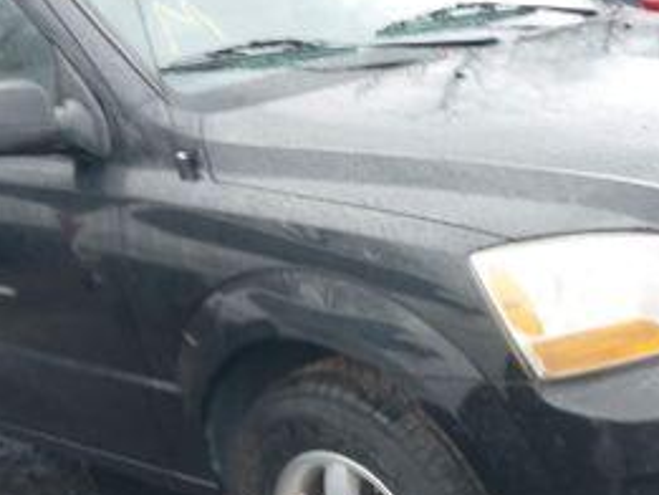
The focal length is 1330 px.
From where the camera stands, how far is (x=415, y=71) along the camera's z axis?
306 centimetres

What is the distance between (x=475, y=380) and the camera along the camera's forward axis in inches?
90.5

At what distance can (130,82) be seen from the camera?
301 centimetres

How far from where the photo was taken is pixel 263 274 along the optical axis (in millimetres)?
2654

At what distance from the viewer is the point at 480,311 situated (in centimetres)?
230

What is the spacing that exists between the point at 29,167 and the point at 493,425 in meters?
1.46

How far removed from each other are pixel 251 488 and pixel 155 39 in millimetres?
1068

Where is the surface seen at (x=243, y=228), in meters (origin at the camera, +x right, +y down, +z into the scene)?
(-0.17, -0.04, 2.70)

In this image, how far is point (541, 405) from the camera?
2242 mm

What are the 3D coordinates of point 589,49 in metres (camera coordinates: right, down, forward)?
(0.63, -0.48, 3.25)

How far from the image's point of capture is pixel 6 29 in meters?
3.33

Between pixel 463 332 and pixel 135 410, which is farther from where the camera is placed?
pixel 135 410

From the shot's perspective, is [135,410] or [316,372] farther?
[135,410]

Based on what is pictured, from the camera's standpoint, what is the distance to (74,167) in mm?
3096

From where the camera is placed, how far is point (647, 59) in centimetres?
311

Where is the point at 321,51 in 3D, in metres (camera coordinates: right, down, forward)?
(-0.02, -0.47, 3.24)

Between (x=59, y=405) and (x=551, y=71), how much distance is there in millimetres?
1487

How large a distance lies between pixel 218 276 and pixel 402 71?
68cm

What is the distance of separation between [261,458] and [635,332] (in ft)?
2.91

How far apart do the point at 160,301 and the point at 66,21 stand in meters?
0.71
